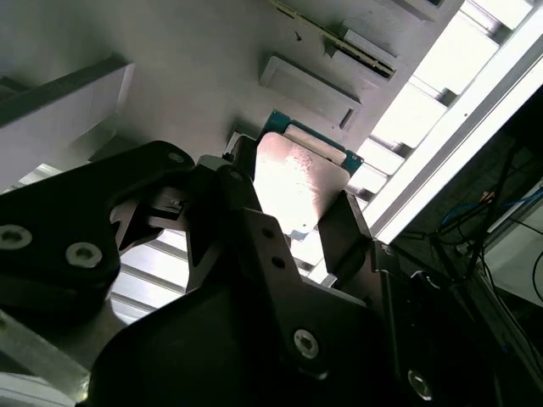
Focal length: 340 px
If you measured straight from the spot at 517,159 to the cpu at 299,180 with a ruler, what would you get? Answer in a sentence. It comes to 126.2 centimeters.
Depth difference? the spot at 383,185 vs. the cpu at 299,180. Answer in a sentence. That's about 8.7 centimeters.
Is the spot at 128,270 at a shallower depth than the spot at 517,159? Yes.
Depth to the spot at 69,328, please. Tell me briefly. Looks like 6.3 centimeters.
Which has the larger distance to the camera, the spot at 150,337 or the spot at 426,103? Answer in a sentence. The spot at 426,103 is deeper.
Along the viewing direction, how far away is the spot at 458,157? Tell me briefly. Approximately 22.0 centimeters.
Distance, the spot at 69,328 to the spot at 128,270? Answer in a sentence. They're about 24.5 centimeters apart.
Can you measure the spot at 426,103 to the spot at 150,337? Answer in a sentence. My estimate is 20.1 centimeters.
